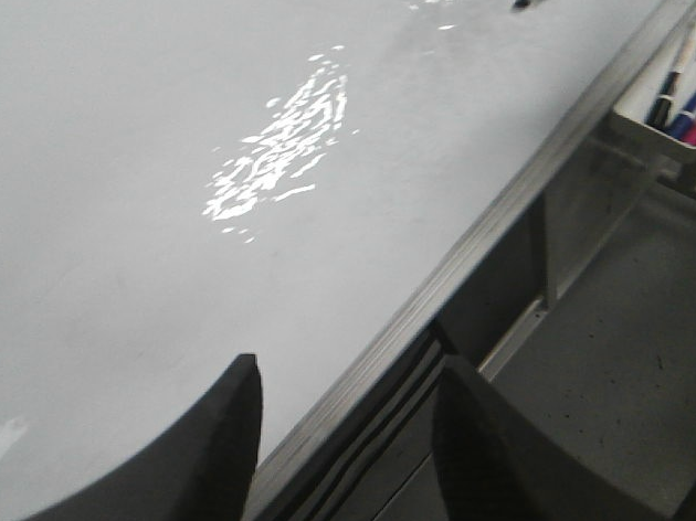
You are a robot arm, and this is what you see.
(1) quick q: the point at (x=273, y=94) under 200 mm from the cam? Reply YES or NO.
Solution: NO
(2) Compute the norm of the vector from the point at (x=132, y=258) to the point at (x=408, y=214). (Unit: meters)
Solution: They're about 0.154 m apart.
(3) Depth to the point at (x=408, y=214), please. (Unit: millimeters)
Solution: 323 mm from the camera.
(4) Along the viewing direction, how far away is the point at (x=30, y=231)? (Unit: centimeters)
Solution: 25.9 cm.
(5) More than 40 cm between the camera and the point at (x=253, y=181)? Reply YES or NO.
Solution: NO
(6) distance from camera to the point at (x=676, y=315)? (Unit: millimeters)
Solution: 1078 mm from the camera.
